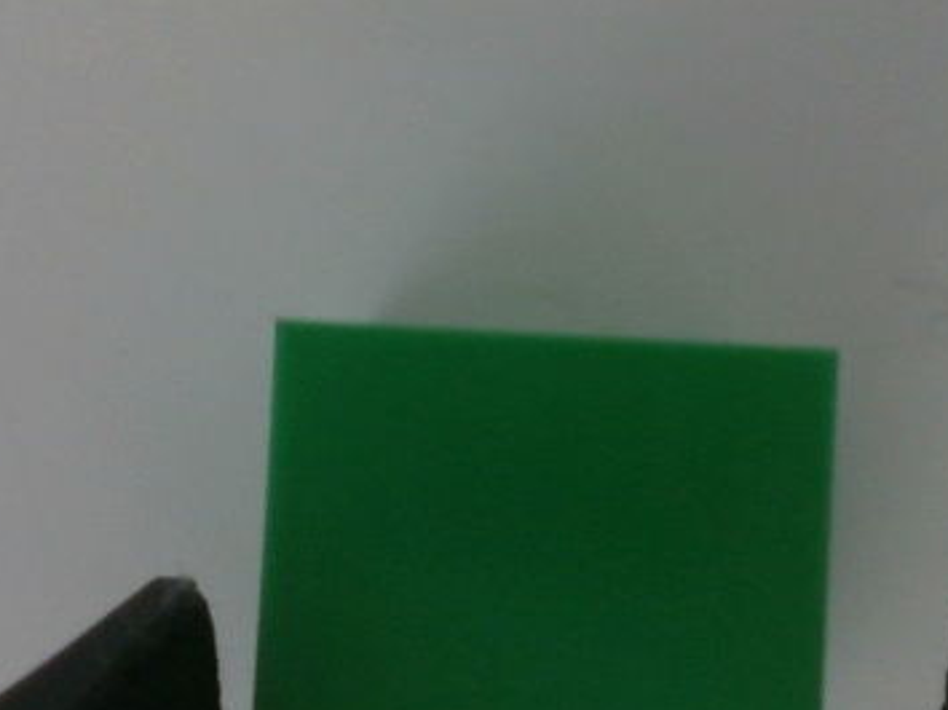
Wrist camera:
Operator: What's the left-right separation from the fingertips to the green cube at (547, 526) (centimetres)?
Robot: left: 0.4
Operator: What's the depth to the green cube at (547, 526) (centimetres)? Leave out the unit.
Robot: 11.4
